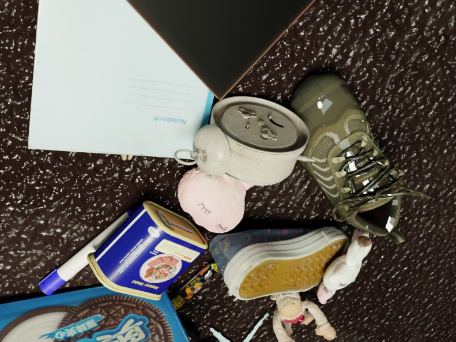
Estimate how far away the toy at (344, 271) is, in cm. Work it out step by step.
Edge pixels: (369, 233), (319, 302)
Physical span ≈ 11.4 cm
Span in pixels = √((369 - 319)² + (302 - 233)²) = 85 px
Focal length ≈ 530 px
Distance = focal length × physical span / span in pixels = 530 × 11.4 / 85 = 71.1 cm
